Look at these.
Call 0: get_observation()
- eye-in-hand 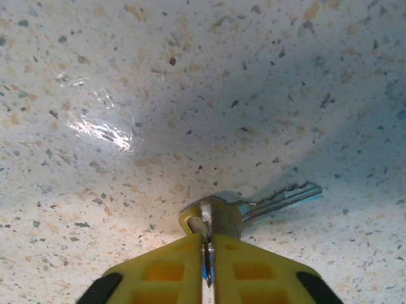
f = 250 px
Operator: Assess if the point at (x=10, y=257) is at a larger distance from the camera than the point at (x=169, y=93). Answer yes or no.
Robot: yes
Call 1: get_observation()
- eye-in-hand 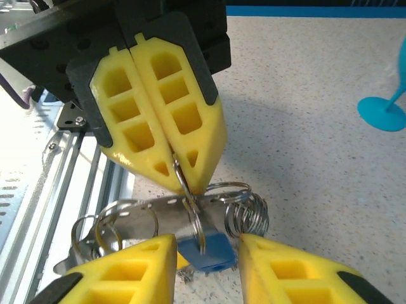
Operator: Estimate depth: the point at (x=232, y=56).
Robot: ~468 millimeters
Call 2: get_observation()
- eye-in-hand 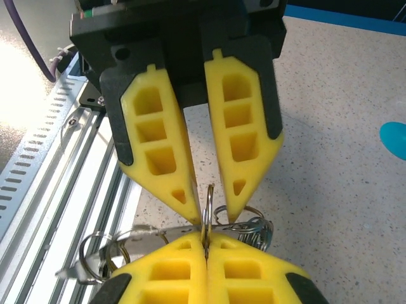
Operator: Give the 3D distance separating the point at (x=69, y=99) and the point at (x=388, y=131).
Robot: ~490 millimeters
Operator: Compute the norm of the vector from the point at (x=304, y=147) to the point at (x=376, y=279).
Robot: ~178 millimeters
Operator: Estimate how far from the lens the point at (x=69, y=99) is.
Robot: ~359 millimeters
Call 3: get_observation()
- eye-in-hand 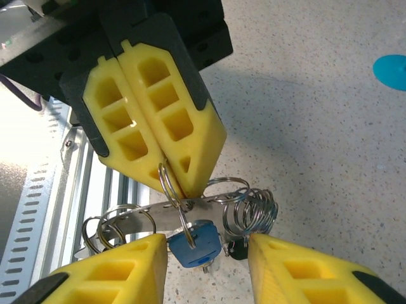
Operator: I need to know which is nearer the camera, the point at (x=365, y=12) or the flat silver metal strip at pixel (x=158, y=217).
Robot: the flat silver metal strip at pixel (x=158, y=217)
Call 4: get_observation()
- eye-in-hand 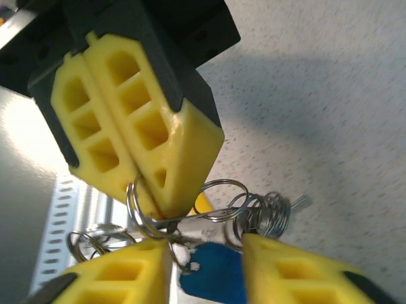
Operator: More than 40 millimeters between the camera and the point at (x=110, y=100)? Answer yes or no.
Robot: yes
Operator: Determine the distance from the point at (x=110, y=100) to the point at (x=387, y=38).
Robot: ~393 millimeters
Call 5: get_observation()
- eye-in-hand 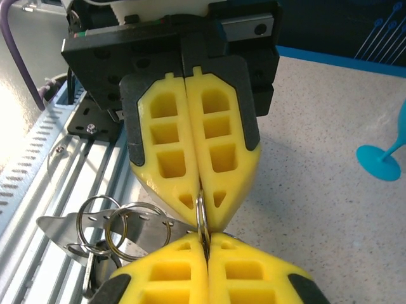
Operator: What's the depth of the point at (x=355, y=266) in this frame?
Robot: ~295 millimeters
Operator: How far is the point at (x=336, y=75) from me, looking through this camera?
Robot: ~584 millimeters
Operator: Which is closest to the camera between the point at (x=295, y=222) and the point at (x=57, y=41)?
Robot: the point at (x=295, y=222)
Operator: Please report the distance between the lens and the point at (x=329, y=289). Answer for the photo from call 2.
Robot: ~262 millimeters
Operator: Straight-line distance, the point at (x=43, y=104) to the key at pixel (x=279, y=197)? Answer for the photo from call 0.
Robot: ~84 millimeters
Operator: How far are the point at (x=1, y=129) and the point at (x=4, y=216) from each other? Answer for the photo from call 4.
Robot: ~170 millimeters
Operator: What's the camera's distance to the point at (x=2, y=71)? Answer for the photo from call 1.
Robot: ~428 millimeters
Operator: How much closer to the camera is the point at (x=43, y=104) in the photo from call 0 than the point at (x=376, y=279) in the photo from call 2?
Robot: 198 millimeters
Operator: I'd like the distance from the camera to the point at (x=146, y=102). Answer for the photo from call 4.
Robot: ~84 millimeters
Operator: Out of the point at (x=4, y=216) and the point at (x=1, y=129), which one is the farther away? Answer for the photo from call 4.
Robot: the point at (x=1, y=129)
